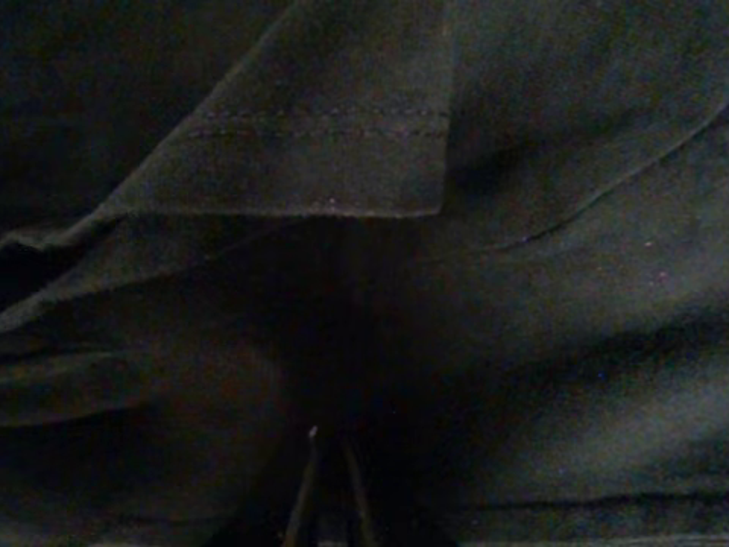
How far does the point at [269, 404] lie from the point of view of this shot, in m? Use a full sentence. The estimated depth of the point at [269, 404] from the camera is 0.101 m.
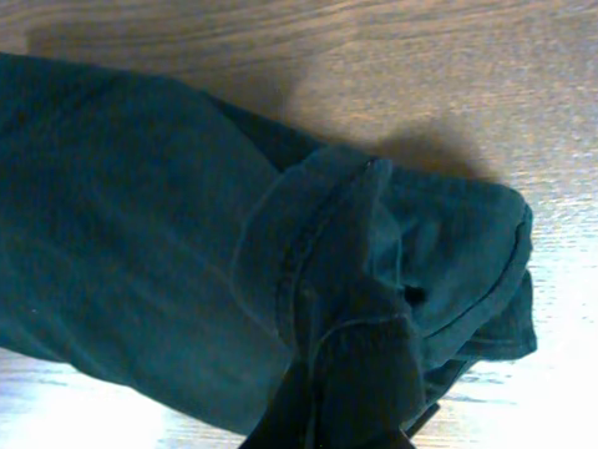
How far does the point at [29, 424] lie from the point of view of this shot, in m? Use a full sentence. The estimated depth of the point at [29, 424] from the camera is 0.258 m.
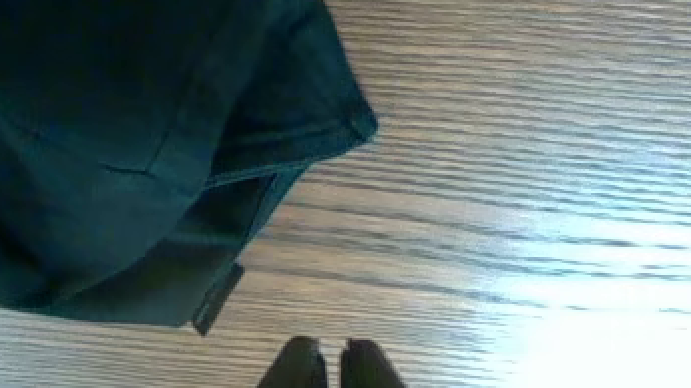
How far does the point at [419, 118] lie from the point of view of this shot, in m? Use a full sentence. The estimated depth of the point at [419, 118] from the camera is 0.163 m.
